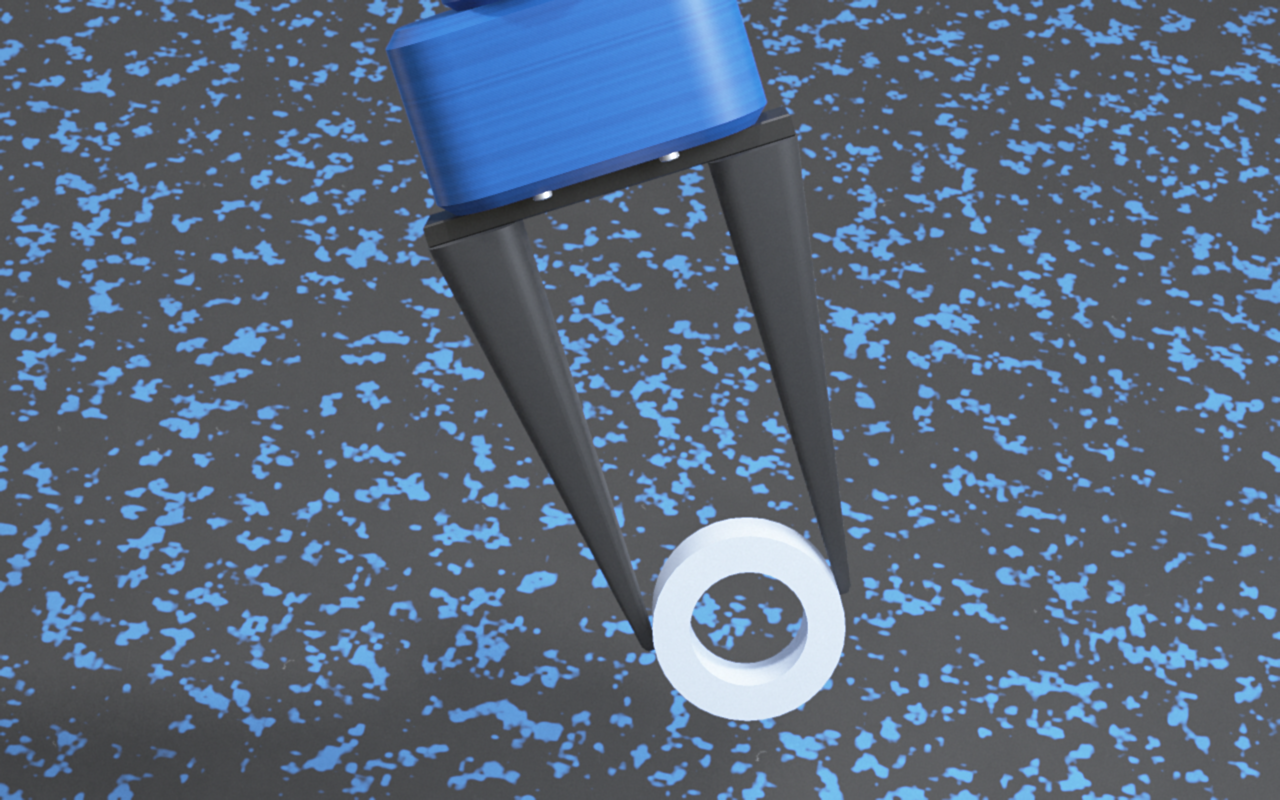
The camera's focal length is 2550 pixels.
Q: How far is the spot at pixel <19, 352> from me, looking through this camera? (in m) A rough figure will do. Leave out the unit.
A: 1.13
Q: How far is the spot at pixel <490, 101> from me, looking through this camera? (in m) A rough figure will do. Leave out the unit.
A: 0.64
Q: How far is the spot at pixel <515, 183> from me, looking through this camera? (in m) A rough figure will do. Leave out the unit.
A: 0.65
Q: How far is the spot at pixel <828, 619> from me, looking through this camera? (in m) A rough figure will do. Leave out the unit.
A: 0.69
